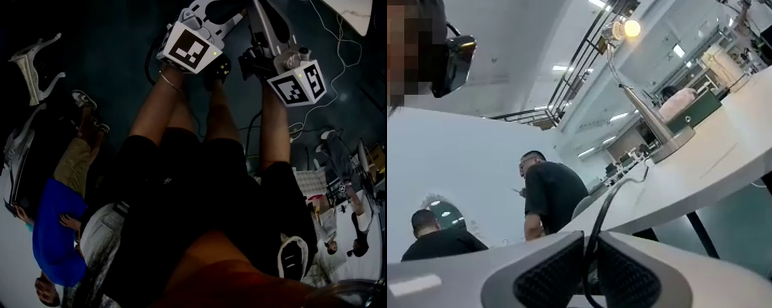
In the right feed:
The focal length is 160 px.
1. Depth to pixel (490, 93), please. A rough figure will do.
5516 mm
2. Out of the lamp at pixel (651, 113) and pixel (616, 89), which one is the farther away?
Pixel (616, 89)
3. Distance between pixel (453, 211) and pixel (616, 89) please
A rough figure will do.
3978 mm
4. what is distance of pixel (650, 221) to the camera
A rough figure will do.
145 mm
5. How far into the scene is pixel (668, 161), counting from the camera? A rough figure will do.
320 mm
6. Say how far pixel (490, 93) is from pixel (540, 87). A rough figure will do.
1957 mm
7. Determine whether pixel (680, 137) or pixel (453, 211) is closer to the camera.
Pixel (680, 137)
